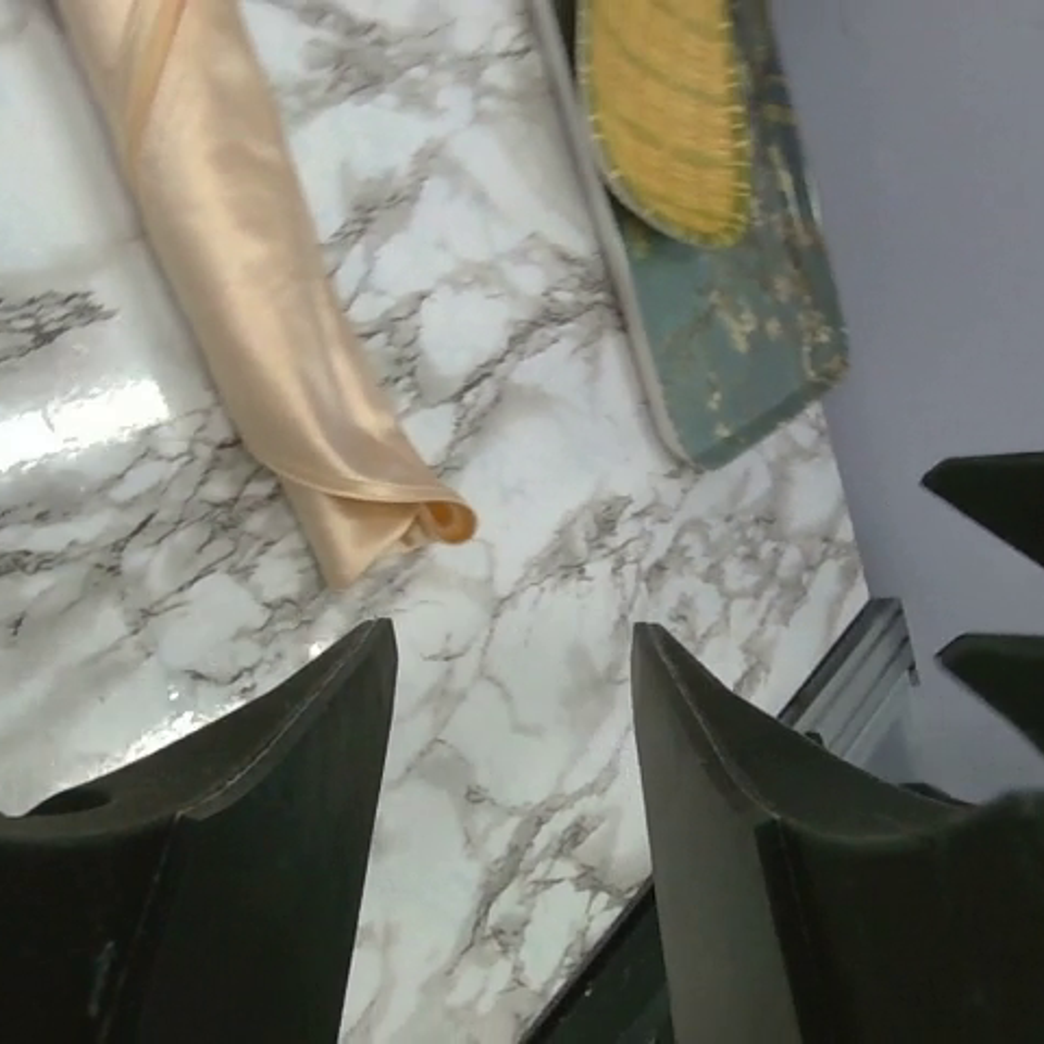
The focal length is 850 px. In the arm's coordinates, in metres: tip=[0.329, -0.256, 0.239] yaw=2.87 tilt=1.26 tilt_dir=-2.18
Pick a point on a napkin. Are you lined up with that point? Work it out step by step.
Napkin: pixel (172, 66)
Where the gripper would land if lowered vertically: (89, 689)
Offset right in the image: about -0.019 m (as if seen from straight overhead; perspective puts the point's pixel right of the landing spot)
Offset up in the image: about 0.202 m
Image right, in the arm's axes = (cos(yaw), sin(yaw)) = (cos(2.87), sin(2.87)) = (-0.963, 0.268)
Image up, in the arm's axes = (-sin(yaw), cos(yaw)) = (-0.268, -0.963)
Move = offset right * image right + offset up * image up = -0.019 * (-0.963, 0.268) + 0.202 * (-0.268, -0.963) = (-0.036, -0.200) m
Target = tip + move = (0.329, -0.256) + (-0.036, -0.200) = (0.293, -0.456) m
Distance to move = sqrt((-0.036)^2 + (-0.200)^2) = 0.203 m
Lined up (within 0.02 m)? 0.203 >= 0.02, so no
